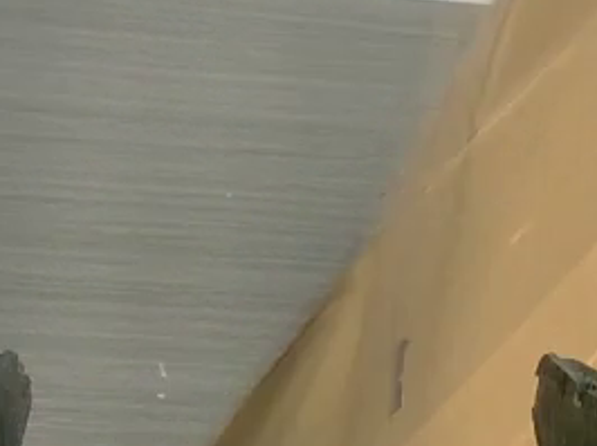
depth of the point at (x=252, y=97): 0.690 m
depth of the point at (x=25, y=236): 0.595 m
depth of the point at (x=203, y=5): 0.735 m
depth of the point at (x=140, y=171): 0.637 m
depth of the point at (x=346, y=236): 0.632 m
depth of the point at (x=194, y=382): 0.555 m
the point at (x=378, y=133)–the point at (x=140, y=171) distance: 0.185 m
